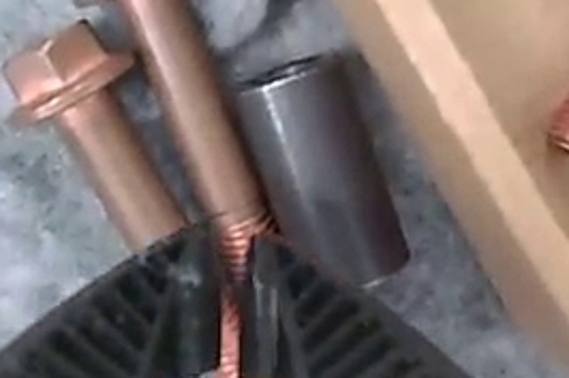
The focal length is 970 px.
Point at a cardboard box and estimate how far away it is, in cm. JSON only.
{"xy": [411, 45], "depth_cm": 11.7}
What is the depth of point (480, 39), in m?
0.162
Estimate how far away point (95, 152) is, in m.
0.146
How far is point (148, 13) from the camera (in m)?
0.143
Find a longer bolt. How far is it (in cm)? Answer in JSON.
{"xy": [178, 69], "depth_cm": 14.6}
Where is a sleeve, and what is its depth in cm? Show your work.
Pixel: (324, 167)
Opposite edges: (269, 194), (378, 157)
Span in pixels = √((378 - 269)² + (194 - 157)²) = 115 px
Actual span ≈ 1.8 cm
Distance from the camera = focal length × actual span / span in pixels = 970 × 1.8 / 115 = 15.2 cm
